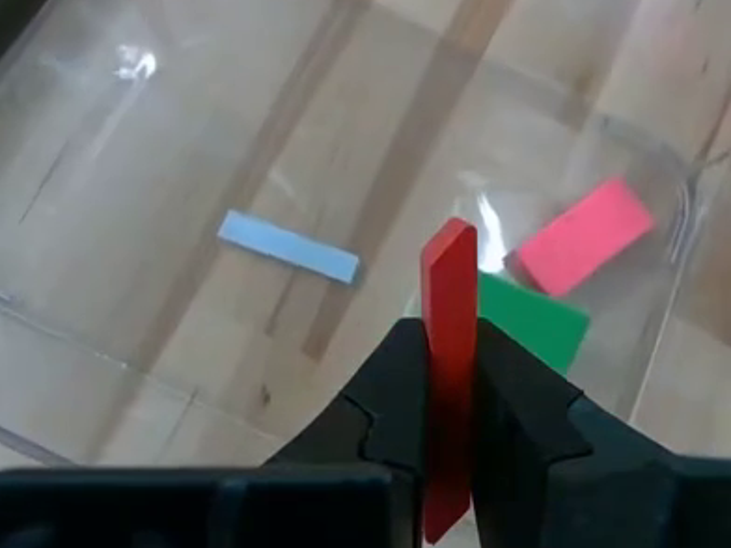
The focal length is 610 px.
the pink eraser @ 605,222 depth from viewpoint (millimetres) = 198
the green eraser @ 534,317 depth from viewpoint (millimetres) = 180
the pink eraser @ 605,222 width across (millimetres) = 20
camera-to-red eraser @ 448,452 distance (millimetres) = 86
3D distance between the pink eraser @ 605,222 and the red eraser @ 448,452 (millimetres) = 133
